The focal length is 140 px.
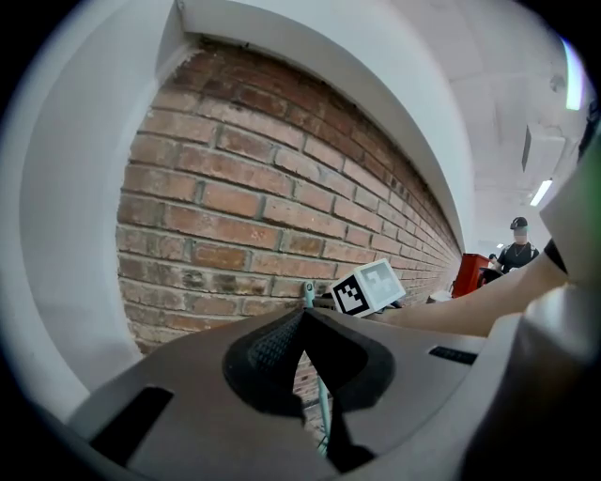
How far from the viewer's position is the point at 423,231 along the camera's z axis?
66.4cm

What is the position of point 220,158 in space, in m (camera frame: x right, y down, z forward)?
(-0.155, -0.154, 0.226)

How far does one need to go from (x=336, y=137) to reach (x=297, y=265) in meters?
0.35

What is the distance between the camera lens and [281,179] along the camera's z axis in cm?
28.7

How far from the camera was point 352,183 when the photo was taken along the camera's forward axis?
37.2 centimetres

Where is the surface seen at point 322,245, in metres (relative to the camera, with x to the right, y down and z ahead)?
(0.053, 0.016, 0.367)

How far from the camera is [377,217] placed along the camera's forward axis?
0.45 m

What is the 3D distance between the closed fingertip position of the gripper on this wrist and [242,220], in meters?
0.22

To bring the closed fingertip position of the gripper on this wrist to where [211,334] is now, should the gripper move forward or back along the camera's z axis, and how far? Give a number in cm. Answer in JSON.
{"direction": "back", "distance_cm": 4.6}

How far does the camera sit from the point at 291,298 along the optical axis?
355 mm

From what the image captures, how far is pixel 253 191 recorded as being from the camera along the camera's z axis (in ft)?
0.87

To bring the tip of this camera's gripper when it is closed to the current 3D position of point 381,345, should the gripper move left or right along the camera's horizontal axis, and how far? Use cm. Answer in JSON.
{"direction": "right", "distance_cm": 3.1}

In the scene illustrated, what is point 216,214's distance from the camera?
0.803ft

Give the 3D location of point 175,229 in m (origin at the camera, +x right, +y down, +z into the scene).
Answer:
(-0.238, -0.018, 0.214)

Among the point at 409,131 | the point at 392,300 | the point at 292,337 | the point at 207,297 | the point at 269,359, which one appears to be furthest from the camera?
the point at 409,131

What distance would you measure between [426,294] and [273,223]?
1.49 m

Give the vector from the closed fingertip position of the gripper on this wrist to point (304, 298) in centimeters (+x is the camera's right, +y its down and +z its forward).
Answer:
(-0.1, 10.9, 26.4)

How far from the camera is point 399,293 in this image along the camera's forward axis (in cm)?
17.7

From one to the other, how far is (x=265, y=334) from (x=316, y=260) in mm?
305

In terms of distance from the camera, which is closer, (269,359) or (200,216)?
(269,359)

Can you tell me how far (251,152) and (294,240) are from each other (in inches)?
8.24

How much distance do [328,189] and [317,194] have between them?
0.04m

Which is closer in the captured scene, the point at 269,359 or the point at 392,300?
the point at 269,359

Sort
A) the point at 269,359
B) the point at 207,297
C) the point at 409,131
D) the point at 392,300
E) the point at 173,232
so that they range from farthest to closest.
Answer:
the point at 409,131 → the point at 207,297 → the point at 173,232 → the point at 392,300 → the point at 269,359

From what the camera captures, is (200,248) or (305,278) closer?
(200,248)

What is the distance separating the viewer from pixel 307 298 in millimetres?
353

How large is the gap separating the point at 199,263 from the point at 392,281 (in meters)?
0.34
